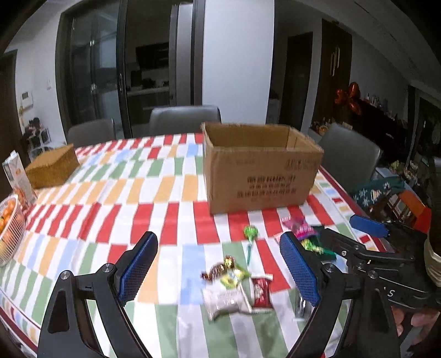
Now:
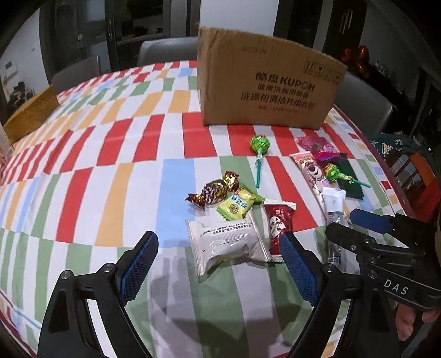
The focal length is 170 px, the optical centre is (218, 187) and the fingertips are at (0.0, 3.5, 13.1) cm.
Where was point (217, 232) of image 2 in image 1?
[219, 295]
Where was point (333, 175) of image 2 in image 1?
[306, 249]
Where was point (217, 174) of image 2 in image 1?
[220, 257]
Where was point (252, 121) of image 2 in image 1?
[247, 208]
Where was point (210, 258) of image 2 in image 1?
[216, 310]
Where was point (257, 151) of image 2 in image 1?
[248, 238]
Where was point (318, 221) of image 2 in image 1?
[290, 284]
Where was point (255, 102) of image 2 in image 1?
[248, 197]
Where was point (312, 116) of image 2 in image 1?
[295, 196]
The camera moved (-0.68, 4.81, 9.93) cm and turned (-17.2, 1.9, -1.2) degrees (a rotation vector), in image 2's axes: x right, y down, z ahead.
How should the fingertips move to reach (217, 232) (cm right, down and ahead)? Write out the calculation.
Match in image 1: (219, 295)
Lens distortion: too large to triangulate
Depth by eye ≈ 12.5 cm
Right of the camera = (x − centre x) × depth / focal length = (217 − 218) × 12.5 / 170 = -0.1 cm
Down from the camera = (y − centre y) × depth / focal length = (232 − 187) × 12.5 / 170 = 3.3 cm
Offset = (right, down, depth) − fingertips = (-0.1, 3.3, 12.5) − (0.0, 3.5, 13.1) = (-0.1, -0.2, -0.6) cm
Would closing now pinch that exact spot? yes
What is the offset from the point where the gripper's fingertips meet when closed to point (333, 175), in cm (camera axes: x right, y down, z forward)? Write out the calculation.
Match in image 1: (306, 249)
Lens distortion: too large to triangulate
Depth by eye ≈ 19.3 cm
Right of the camera ≈ 15.7 cm
Down from the camera ≈ -1.6 cm
Offset = (right, down, depth) − fingertips = (15.7, -1.6, 19.3) − (0.0, 3.5, 13.1) = (15.7, -5.1, 6.2) cm
Would closing now pinch that exact spot? no
